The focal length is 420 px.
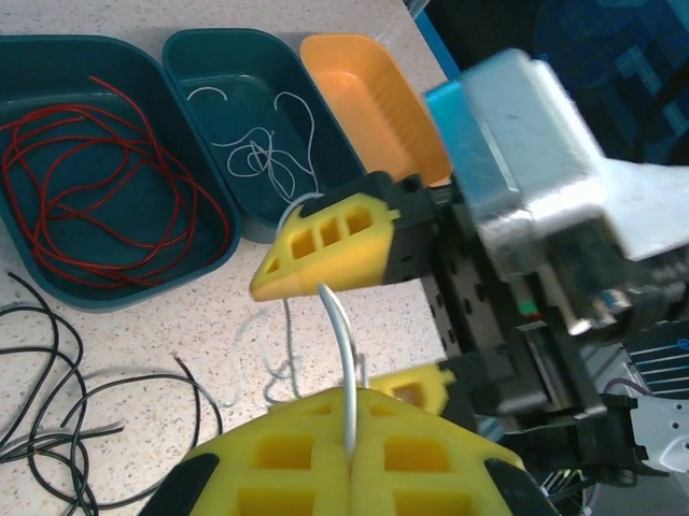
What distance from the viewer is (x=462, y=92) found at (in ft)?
0.298

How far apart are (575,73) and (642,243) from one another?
74.0 cm

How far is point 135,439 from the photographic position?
33.3 centimetres

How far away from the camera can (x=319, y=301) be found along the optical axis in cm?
46.3

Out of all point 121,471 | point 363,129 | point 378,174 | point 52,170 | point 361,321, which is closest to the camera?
point 378,174

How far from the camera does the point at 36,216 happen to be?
0.351 metres

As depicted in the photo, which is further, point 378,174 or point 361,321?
point 361,321

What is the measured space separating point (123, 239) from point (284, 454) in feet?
1.195

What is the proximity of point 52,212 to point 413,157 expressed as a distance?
0.450m

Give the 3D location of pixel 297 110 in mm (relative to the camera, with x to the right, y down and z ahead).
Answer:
(-58, -183, 519)

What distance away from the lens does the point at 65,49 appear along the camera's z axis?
1.205 feet

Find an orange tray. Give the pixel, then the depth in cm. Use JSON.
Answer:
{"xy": [366, 101], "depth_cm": 62.8}

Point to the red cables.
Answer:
[101,177]

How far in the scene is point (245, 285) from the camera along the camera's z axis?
0.429m

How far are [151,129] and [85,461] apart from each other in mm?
294

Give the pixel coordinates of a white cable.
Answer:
[343,344]

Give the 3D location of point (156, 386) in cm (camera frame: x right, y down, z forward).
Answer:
(-16.0, 11.0, 35.5)

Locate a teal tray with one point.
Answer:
(130, 288)

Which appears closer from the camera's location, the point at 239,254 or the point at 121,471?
the point at 121,471

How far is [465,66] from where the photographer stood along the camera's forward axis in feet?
2.678

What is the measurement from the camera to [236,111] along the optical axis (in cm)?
50.1
